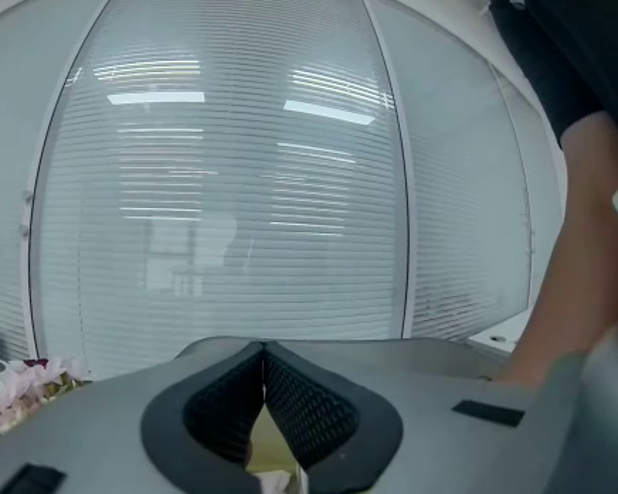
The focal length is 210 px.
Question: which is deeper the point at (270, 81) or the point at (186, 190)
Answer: point at (270, 81)

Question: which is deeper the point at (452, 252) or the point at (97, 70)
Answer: point at (452, 252)

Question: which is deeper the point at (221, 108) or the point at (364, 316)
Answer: point at (364, 316)

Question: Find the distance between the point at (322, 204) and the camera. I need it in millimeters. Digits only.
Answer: 575

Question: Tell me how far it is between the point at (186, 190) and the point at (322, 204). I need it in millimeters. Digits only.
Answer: 352

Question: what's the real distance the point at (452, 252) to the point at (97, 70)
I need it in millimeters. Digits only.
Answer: 1352

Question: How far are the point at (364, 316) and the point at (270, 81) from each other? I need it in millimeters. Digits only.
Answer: 741

